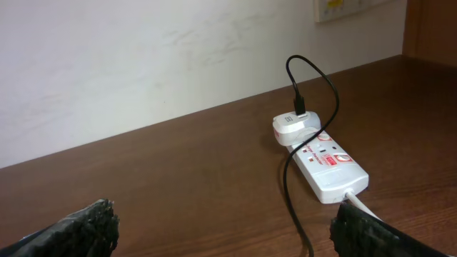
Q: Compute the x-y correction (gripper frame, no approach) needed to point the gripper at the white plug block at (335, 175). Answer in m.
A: Right: 0.136 metres, down: 0.103 metres
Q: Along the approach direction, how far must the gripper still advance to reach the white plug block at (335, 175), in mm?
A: 166 millimetres
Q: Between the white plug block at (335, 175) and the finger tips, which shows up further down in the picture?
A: The finger tips
